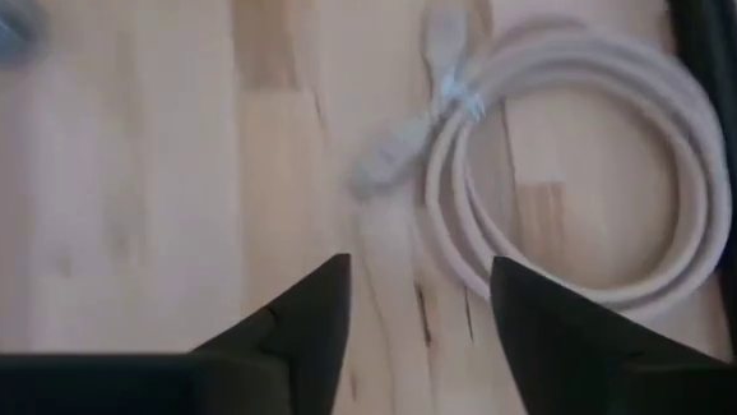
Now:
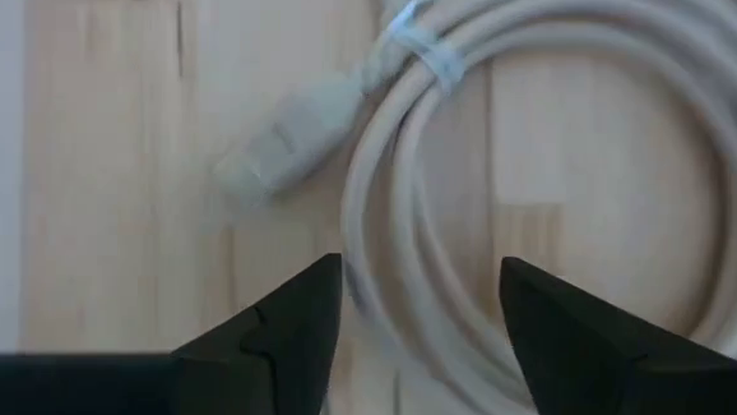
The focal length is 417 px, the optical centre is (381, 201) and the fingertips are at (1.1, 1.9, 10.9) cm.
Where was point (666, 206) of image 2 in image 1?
[635, 183]
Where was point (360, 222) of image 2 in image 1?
[436, 204]
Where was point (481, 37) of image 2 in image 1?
[496, 86]
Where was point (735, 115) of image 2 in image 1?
[676, 124]
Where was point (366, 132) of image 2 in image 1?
[433, 151]
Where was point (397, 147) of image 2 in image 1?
[452, 158]
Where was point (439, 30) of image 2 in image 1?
[470, 84]
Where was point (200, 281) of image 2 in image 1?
[344, 242]
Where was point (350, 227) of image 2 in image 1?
[431, 207]
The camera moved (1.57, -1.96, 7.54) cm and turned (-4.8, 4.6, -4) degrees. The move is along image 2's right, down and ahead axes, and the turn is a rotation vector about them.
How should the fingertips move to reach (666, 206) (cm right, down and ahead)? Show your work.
In image 1: (635, 183)
Lens distortion: small
Corrected for the turn = (635, 183) rotated by (4.8, -4.6, 4) degrees = (594, 165)
Parallax in x = 594 − 666 = -72 px
Pixels from centre = 594 − 381 = 213 px
Depth = (focal length × move right − pixels from centre × move ahead) / parallax = (417 × 1.57 − 213 × 7.54) / (-72) = (654.69 − 1606.02) / (-72) = -951.33 / (-72) = 13.2 cm
Right of the camera = (x − centre x) × depth / focal length = (666 − 381) × 13.2 / 417 = 9.0 cm
Down from the camera = (y − centre y) × depth / focal length = (206 − 201) × 13.2 / 417 = 0.2 cm
From the fingertips = (right, down, depth) − fingertips = (9.0, 0.2, 13.2) − (1.1, 1.9, 10.9) = (7.9, -1.7, 2.3) cm
Is that point where the fingertips would close? no
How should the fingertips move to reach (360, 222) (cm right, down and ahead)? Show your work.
In image 1: (436, 204)
Lens distortion: small
Corrected for the turn = (436, 204) rotated by (4.8, -4.6, 4) degrees = (403, 172)
Parallax in y = 172 − 222 = -50 px
Pixels from centre = 172 − 201 = -29 px
Depth = (focal length × move down − pixels from centre × move ahead) / parallax = (417 × (-1.96) − (-29) × 7.54) / (-50) = (-817.32 − (-218.66)) / (-50) = -598.66 / (-50) = 12.0 cm
Right of the camera = (x − centre x) × depth / focal length = (360 − 381) × 12.0 / 417 = -0.6 cm
Down from the camera = (y − centre y) × depth / focal length = (222 − 201) × 12.0 / 417 = 0.6 cm
From the fingertips = (right, down, depth) − fingertips = (-0.6, 0.6, 12.0) − (1.1, 1.9, 10.9) = (-1.7, -1.3, 1.1) cm
Is that point where the fingertips would close? maybe
